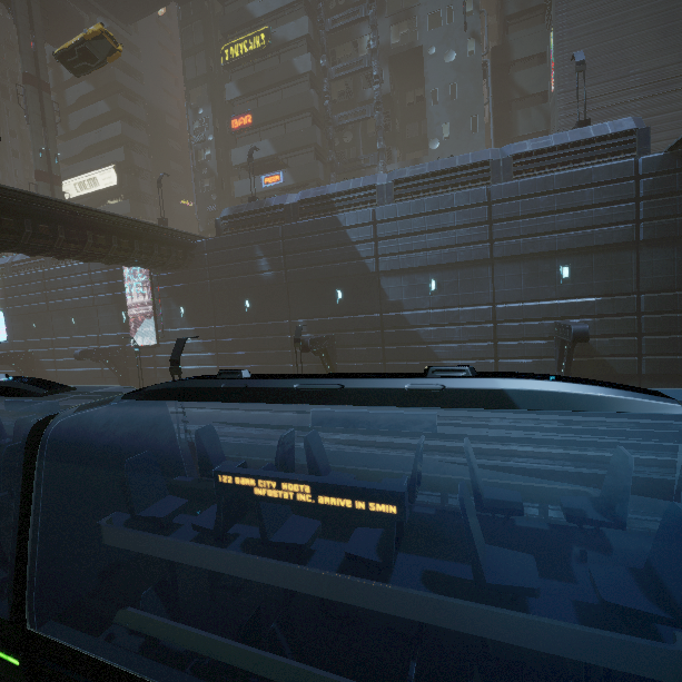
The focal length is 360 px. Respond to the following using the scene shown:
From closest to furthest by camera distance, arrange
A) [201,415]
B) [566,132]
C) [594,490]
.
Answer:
[594,490] → [566,132] → [201,415]

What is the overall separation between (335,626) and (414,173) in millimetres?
20235

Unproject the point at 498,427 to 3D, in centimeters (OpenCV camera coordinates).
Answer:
(767, 422, 1737)

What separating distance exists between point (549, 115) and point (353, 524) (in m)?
35.4

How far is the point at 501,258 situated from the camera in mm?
18137

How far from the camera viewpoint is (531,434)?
16193 mm

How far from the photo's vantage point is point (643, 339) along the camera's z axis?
16226mm

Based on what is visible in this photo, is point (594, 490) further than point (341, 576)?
Yes

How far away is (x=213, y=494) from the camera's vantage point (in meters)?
5.61

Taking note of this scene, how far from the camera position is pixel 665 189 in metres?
15.5

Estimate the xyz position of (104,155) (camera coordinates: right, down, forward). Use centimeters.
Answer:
(-2873, -2252, 4291)

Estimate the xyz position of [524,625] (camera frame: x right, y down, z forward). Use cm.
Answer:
(135, 210, 264)

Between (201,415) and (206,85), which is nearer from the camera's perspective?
(201,415)

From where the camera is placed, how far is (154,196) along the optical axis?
4582cm

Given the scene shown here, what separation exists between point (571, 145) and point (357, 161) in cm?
1989

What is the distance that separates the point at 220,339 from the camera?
2476 cm

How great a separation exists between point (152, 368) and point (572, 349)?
2737 centimetres

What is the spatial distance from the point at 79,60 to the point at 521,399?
31.7m

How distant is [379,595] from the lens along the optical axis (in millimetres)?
3039

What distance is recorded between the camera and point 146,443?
6.15 m

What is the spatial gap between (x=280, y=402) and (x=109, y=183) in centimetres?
5098

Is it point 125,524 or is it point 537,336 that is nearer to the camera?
point 125,524

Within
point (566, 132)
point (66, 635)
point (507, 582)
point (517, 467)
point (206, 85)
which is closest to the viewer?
point (507, 582)
